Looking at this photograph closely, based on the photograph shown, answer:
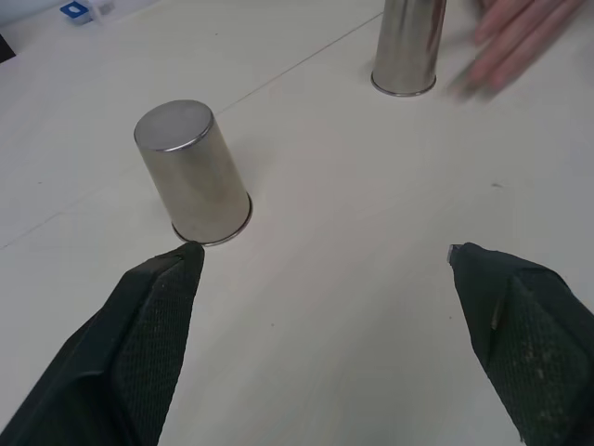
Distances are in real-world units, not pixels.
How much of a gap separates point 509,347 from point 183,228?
0.692 feet

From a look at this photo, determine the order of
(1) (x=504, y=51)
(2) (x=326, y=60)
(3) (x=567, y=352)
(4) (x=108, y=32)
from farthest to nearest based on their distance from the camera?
(4) (x=108, y=32)
(2) (x=326, y=60)
(1) (x=504, y=51)
(3) (x=567, y=352)

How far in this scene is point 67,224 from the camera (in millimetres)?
277

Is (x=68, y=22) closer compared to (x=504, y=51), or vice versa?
(x=504, y=51)

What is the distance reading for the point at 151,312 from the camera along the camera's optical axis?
0.068 meters

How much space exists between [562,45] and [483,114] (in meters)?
0.139

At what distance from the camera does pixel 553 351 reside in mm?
62

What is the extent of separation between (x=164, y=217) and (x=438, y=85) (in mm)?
267

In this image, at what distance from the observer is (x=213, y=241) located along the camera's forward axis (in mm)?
255

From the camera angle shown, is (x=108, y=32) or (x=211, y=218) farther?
(x=108, y=32)

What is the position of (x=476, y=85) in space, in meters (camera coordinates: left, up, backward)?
(-0.162, 0.125, -0.327)

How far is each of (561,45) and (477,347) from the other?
1.304 ft

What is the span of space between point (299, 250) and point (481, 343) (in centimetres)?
16.7

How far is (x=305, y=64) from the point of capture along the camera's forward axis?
377 millimetres

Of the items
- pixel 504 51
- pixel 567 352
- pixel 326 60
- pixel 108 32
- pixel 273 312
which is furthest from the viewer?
pixel 108 32

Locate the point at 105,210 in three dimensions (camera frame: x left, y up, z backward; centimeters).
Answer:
(14.9, 1.1, -28.2)

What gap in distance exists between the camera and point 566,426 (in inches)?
2.34

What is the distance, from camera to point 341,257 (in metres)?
0.236

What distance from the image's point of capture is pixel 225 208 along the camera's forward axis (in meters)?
0.243

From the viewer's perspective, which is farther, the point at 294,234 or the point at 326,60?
the point at 326,60

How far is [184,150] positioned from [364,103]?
19.1 centimetres

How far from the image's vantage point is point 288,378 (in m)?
0.185

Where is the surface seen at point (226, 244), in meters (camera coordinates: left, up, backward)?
(0.049, -0.014, -0.256)
